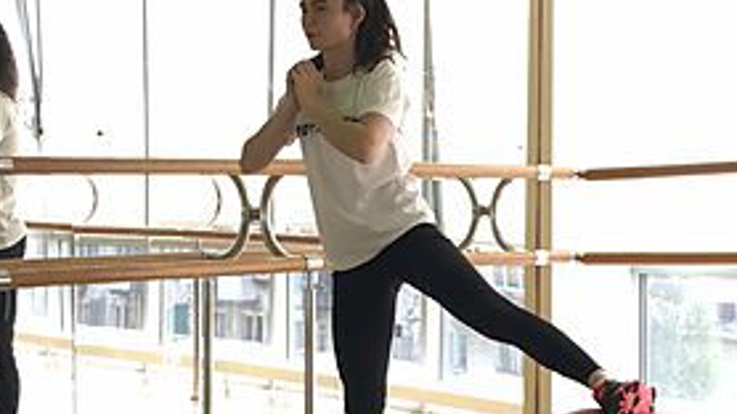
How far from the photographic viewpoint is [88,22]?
4392mm

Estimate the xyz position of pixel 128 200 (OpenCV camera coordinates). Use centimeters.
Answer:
(-65, -2, 452)

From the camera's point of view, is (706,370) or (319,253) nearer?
(319,253)

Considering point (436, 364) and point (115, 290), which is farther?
point (436, 364)

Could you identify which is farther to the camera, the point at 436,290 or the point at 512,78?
the point at 512,78

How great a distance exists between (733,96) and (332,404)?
1849mm

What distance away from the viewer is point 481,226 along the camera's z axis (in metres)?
5.49

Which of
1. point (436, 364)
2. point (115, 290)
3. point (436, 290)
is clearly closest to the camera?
point (436, 290)

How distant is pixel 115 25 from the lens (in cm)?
444

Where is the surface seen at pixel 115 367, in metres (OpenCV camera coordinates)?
(-0.68, 0.43, 4.46)

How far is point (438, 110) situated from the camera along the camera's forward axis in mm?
5387

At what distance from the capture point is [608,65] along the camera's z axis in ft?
19.2

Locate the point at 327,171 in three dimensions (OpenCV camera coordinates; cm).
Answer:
(-9, -7, 350)

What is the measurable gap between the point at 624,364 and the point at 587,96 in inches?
40.6

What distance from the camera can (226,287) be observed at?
467cm

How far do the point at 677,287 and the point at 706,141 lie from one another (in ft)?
1.87

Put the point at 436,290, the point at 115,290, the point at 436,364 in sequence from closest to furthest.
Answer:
the point at 436,290 < the point at 115,290 < the point at 436,364

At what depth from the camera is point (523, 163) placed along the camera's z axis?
5.60 metres

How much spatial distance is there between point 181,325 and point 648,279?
221 centimetres

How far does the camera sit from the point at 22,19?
13.9 ft

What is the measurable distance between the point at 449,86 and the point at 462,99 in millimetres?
68

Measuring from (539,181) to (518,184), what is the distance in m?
0.10

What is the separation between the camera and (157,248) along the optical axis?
4.52 metres
